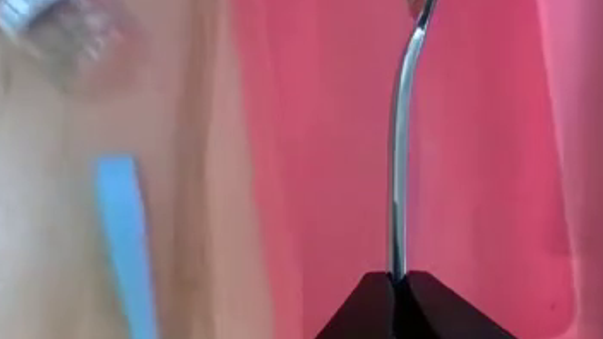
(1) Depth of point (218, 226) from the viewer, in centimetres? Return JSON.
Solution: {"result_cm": 24.1}
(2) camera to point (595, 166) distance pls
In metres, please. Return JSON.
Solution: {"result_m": 0.283}
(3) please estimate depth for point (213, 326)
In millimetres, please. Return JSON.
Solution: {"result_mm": 236}
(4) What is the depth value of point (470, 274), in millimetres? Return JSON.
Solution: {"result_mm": 274}
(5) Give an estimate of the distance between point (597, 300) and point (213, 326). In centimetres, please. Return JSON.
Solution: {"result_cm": 20.1}
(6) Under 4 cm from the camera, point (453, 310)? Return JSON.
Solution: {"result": false}
